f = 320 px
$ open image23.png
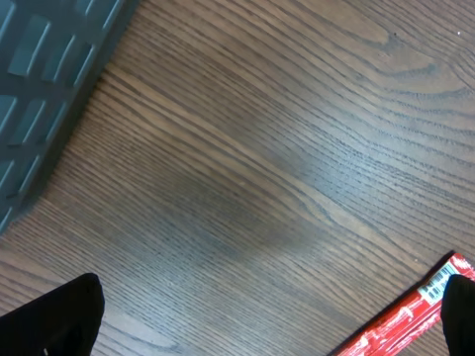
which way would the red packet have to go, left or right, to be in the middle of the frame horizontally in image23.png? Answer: left
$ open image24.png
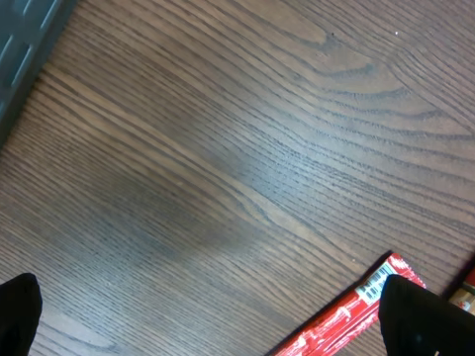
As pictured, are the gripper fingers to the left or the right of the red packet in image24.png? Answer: left
